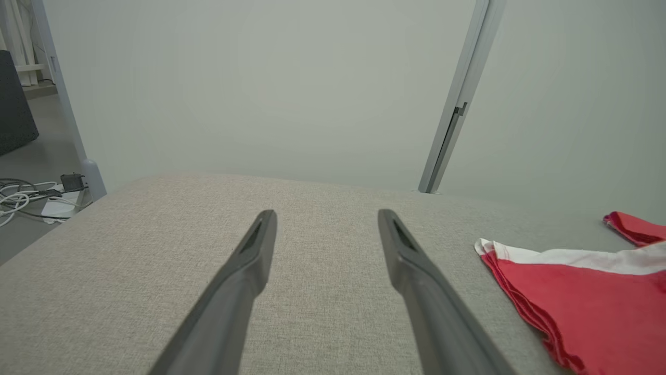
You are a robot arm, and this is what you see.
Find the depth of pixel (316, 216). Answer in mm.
The depth is 339 mm.
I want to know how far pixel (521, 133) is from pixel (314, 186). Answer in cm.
About 64.6 cm, straight-line.
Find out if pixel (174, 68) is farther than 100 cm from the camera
No
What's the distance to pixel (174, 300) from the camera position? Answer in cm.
Pixel (174, 300) sits about 20.7 cm away.
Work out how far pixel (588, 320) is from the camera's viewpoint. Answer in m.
The depth is 0.211 m.
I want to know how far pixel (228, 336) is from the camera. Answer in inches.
Close to 2.4 in.
